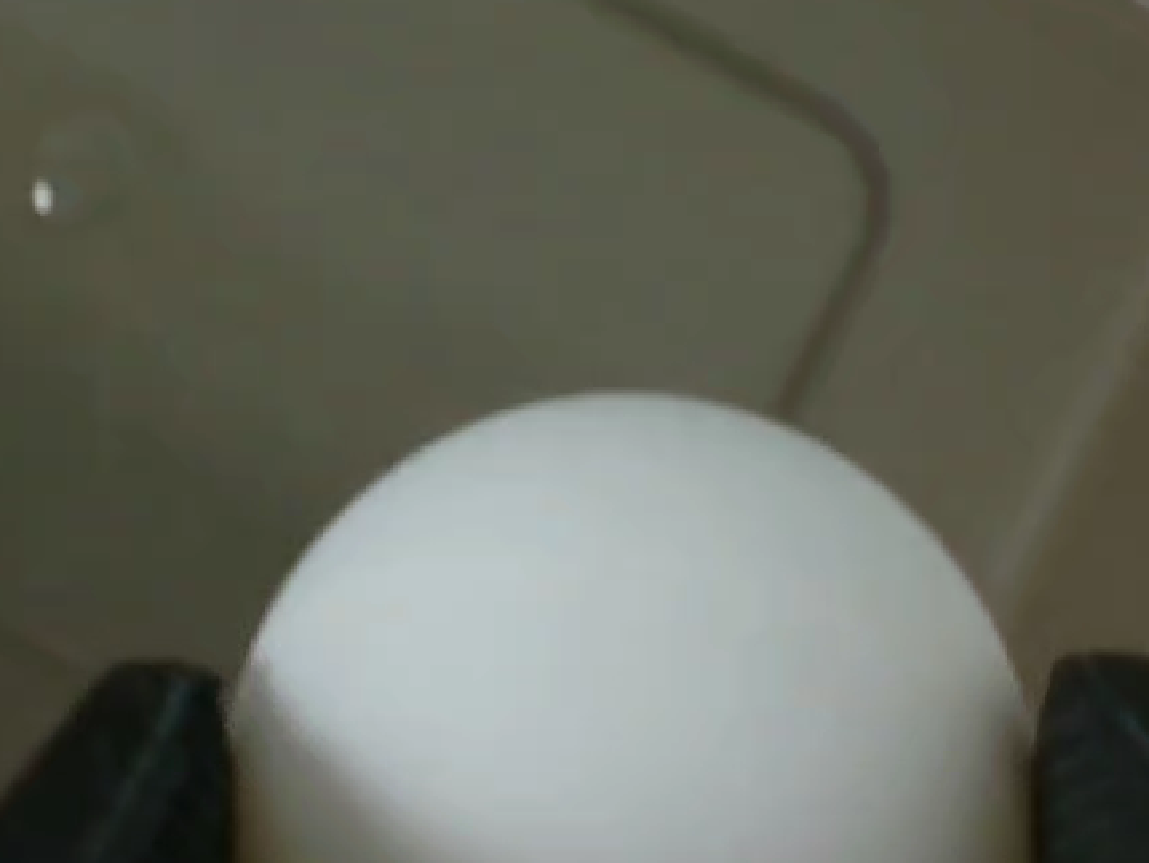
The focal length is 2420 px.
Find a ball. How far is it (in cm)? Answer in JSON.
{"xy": [631, 717], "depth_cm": 10.7}
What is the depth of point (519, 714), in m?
0.108
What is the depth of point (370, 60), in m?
0.288
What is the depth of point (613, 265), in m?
0.285
